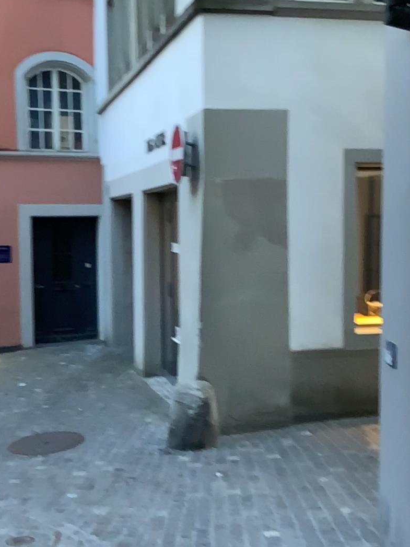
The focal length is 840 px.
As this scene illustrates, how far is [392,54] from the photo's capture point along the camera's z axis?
3870mm

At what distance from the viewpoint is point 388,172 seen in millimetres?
3975

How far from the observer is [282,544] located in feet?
15.2

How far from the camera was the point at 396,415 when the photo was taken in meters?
3.96

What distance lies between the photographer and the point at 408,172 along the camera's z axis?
12.3 ft

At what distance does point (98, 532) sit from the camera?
16.2 feet

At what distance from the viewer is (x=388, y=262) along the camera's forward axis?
4005 mm
